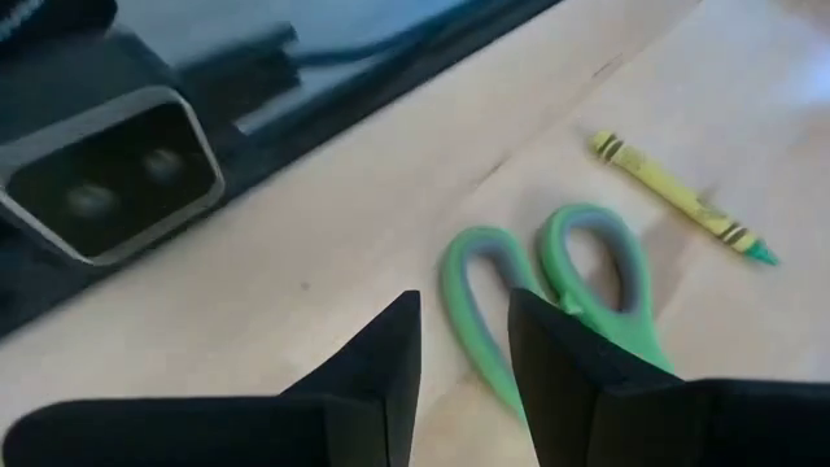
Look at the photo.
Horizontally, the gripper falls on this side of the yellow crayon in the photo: left
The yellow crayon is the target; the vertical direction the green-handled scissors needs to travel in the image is up.
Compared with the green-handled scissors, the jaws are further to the left in the image.
